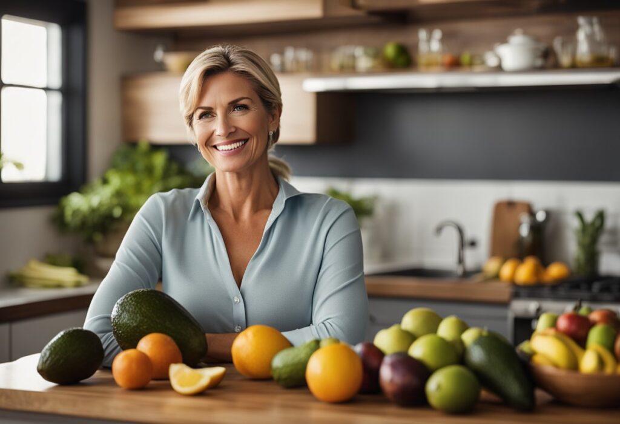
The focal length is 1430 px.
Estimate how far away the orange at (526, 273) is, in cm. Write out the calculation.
Endpoints: (514, 272), (542, 272)
Real span ≈ 8.0 cm
Span in the image = 542 - 514 = 28 px
Depth = focal length × real span / span in the image = 1430 × 8.0 / 28 = 408.6 cm
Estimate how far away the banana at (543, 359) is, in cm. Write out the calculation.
Endpoints: (531, 357), (554, 365)
Real span ≈ 3.5 cm
Span in the image = √((554 - 531)² + (365 - 357)²) = 24 px
Depth = focal length × real span / span in the image = 1430 × 3.5 / 24 = 208.5 cm
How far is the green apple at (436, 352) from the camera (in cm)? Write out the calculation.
Endpoints: (419, 337), (456, 363)
Real span ≈ 6.3 cm
Span in the image = √((456 - 419)² + (363 - 337)²) = 45 px
Depth = focal length × real span / span in the image = 1430 × 6.3 / 45 = 200.2 cm
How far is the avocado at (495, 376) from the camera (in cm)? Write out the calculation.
Endpoints: (475, 338), (532, 409)
Real span ≈ 12.6 cm
Span in the image = √((532 - 475)² + (409 - 338)²) = 91 px
Depth = focal length × real span / span in the image = 1430 × 12.6 / 91 = 198.0 cm
